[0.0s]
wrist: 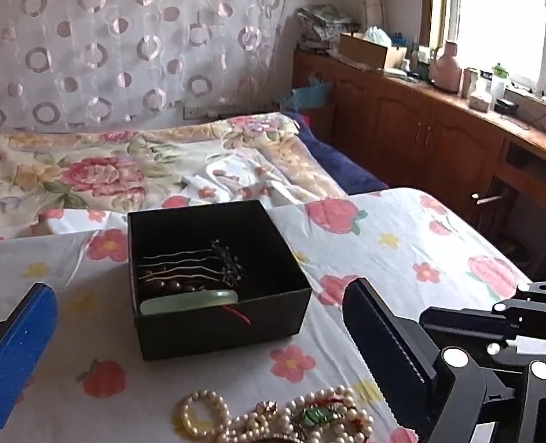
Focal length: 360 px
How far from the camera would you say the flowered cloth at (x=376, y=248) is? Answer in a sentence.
The flowered cloth at (x=376, y=248) appears at a camera distance of 15.7 in.
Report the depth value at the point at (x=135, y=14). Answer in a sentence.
Seen from the camera, the point at (x=135, y=14) lies at a depth of 62.4 in.
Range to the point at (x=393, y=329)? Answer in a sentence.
The point at (x=393, y=329) sits 3.5 in from the camera.
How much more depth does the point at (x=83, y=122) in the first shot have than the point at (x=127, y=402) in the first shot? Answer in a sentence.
The distance from the camera to the point at (x=83, y=122) in the first shot exceeds that to the point at (x=127, y=402) in the first shot by 61.3 in.
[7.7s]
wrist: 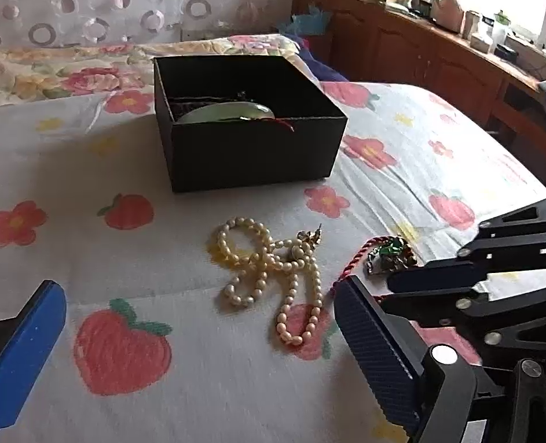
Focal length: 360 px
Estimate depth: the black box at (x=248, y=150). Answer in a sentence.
The black box at (x=248, y=150) has a depth from the camera of 9.2 in.
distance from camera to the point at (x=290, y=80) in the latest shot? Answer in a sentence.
The point at (x=290, y=80) in the latest shot appears at a camera distance of 12.2 in.
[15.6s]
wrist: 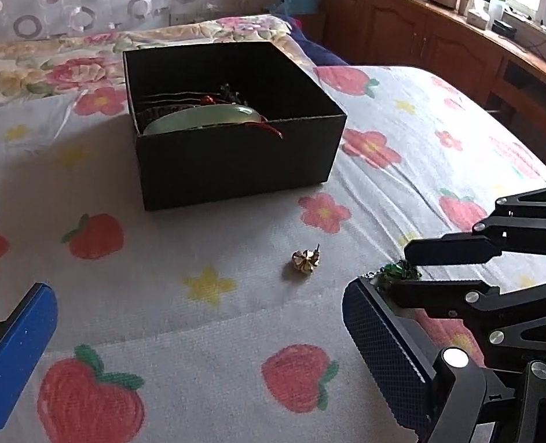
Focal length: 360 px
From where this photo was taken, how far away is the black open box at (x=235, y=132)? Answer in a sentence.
Measured from the camera, the black open box at (x=235, y=132) is 7.3 in away.
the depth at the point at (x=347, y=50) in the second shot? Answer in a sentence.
The point at (x=347, y=50) in the second shot sits 69.5 in from the camera.
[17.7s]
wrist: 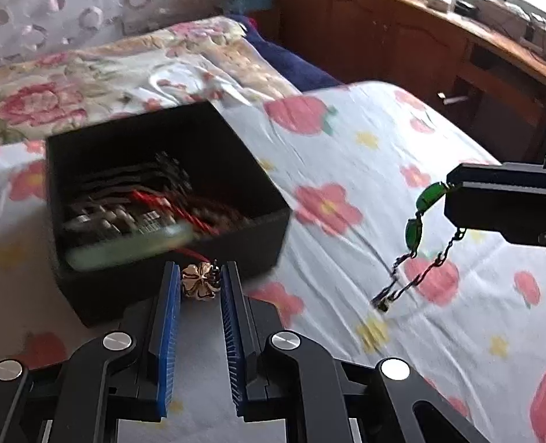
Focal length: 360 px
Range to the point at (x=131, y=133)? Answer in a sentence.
The range from the camera to the point at (x=131, y=133) is 9.4 in.
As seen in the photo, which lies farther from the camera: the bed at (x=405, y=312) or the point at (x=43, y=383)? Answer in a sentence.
Of the pair the bed at (x=405, y=312) and the point at (x=43, y=383), the one farther out is the bed at (x=405, y=312).
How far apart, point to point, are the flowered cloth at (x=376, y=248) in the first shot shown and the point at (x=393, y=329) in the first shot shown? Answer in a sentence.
Between the flowered cloth at (x=376, y=248) in the first shot shown and the point at (x=393, y=329) in the first shot shown, the distance is 12.7 in.
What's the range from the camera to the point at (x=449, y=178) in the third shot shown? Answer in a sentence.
Relative to the camera, the point at (x=449, y=178) in the third shot shown sits at a depth of 11.1 in.
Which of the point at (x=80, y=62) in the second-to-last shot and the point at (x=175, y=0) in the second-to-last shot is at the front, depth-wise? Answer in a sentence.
Of the point at (x=175, y=0) in the second-to-last shot and the point at (x=80, y=62) in the second-to-last shot, the one nearer the lens is the point at (x=80, y=62) in the second-to-last shot.
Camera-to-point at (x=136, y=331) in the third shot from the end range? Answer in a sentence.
From where the picture was taken, the point at (x=136, y=331) in the third shot from the end is about 6.4 in away.
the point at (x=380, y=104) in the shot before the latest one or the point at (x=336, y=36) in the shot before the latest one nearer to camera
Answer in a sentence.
Between the point at (x=380, y=104) in the shot before the latest one and the point at (x=336, y=36) in the shot before the latest one, the lens is nearest to the point at (x=380, y=104) in the shot before the latest one.
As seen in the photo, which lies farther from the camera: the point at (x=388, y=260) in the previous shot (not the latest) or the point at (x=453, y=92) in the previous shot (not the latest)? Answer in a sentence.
Between the point at (x=388, y=260) in the previous shot (not the latest) and the point at (x=453, y=92) in the previous shot (not the latest), the object deeper in the scene is the point at (x=453, y=92) in the previous shot (not the latest).
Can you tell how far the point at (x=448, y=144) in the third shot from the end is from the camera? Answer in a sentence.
Seen from the camera, the point at (x=448, y=144) in the third shot from the end lies at a depth of 15.0 in.
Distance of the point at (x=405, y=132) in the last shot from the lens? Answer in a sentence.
The distance from the camera to the point at (x=405, y=132) in the last shot is 14.7 in.
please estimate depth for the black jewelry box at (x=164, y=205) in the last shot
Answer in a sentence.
Seen from the camera, the black jewelry box at (x=164, y=205) in the last shot lies at a depth of 7.7 in.
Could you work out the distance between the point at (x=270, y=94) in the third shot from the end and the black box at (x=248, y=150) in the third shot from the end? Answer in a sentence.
The distance from the point at (x=270, y=94) in the third shot from the end to the black box at (x=248, y=150) in the third shot from the end is 5.0 in.
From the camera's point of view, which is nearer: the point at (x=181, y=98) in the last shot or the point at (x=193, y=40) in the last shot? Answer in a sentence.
In the comparison between the point at (x=181, y=98) in the last shot and the point at (x=193, y=40) in the last shot, the closer to the camera is the point at (x=181, y=98) in the last shot.
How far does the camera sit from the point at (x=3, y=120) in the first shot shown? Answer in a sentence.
The camera's distance to the point at (x=3, y=120) in the first shot shown comes out to 59.6 in.
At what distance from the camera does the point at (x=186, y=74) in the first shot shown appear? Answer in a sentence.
The point at (x=186, y=74) in the first shot shown appears at a camera distance of 75.6 in.
